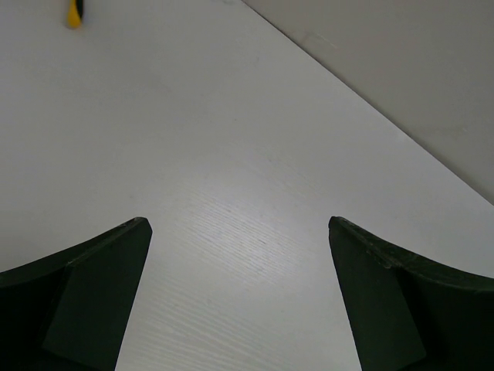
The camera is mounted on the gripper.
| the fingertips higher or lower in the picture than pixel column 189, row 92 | lower |
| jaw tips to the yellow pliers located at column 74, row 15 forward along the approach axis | 23.9cm |
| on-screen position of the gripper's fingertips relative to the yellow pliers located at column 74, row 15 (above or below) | below |
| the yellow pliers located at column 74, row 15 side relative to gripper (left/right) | left |
